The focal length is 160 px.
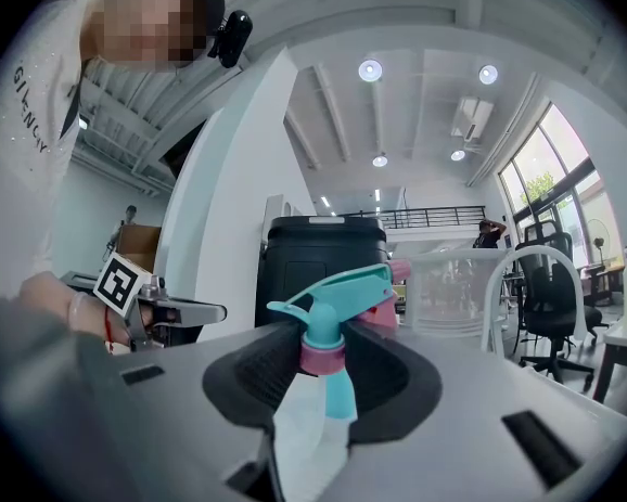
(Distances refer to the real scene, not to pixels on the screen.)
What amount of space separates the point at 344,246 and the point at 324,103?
5.040 meters

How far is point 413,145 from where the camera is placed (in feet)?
13.889

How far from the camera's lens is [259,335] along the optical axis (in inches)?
2.97

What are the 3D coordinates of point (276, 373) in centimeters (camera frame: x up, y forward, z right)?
(-6.6, 7.6, -2.1)

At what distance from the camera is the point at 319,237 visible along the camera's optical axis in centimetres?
62.8

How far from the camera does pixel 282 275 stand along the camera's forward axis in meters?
0.621

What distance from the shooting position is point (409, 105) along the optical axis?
301.2 cm

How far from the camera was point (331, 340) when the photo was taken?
0.312 ft

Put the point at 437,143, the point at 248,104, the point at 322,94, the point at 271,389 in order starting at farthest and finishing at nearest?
1. the point at 437,143
2. the point at 322,94
3. the point at 248,104
4. the point at 271,389

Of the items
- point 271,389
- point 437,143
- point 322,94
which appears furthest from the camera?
point 437,143

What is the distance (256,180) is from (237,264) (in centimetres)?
32.1

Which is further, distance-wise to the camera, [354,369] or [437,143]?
[437,143]

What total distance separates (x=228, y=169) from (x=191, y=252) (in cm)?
26.9

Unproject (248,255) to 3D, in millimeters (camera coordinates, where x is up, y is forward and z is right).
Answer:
(-16, 550, -224)

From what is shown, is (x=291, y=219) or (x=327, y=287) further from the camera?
(x=291, y=219)

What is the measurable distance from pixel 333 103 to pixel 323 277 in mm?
5107

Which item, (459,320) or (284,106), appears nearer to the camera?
(459,320)

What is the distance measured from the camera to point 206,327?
14.81 inches

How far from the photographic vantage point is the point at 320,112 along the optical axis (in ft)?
12.623

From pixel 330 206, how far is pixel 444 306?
6.726 metres

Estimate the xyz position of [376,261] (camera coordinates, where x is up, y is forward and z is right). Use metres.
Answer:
(-0.044, 0.610, 0.247)

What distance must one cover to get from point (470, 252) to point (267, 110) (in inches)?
41.80

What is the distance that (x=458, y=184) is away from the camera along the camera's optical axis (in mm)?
4410
